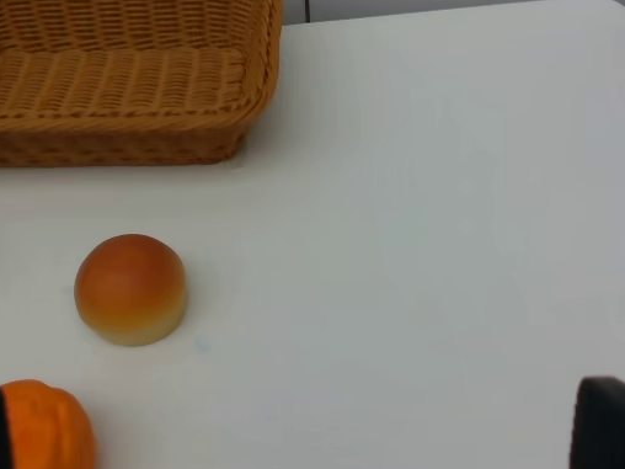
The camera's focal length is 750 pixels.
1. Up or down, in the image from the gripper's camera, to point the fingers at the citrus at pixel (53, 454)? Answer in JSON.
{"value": "down"}
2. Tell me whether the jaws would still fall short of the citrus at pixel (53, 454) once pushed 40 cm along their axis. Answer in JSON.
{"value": false}
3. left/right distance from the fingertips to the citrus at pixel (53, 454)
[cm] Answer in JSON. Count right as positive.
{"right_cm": -9.7}
